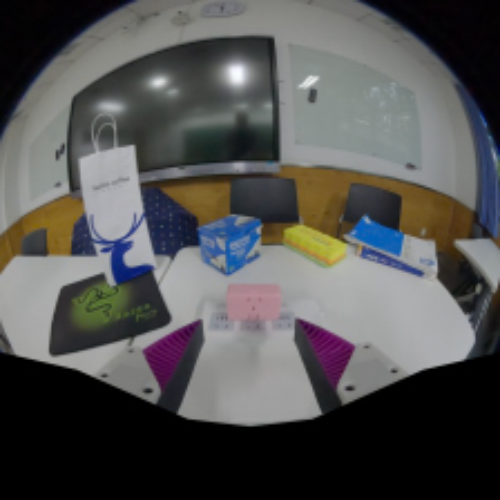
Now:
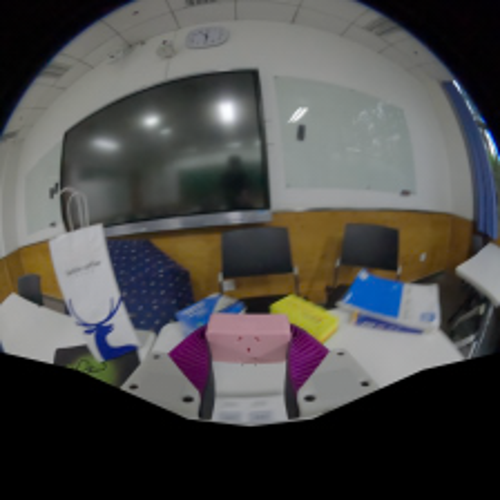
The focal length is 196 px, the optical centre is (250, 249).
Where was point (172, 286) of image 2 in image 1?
[181, 230]
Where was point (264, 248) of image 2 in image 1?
[272, 197]
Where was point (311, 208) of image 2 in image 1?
[318, 165]
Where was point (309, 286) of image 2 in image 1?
hidden
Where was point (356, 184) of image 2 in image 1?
[362, 149]
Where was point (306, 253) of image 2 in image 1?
[311, 208]
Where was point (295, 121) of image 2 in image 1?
[306, 87]
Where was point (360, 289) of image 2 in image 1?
[364, 228]
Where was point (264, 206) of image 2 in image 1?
[273, 158]
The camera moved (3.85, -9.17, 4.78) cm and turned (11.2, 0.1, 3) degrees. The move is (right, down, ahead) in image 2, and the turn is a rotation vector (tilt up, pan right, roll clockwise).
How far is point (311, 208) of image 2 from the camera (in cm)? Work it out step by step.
Same point in image 1: (318, 165)
Lens distortion: too large to triangulate
Depth by eye ~ 140.8 cm
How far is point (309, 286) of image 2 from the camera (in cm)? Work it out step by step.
Same point in image 1: hidden, so can't triangulate
Depth by eye ~ 159.2 cm
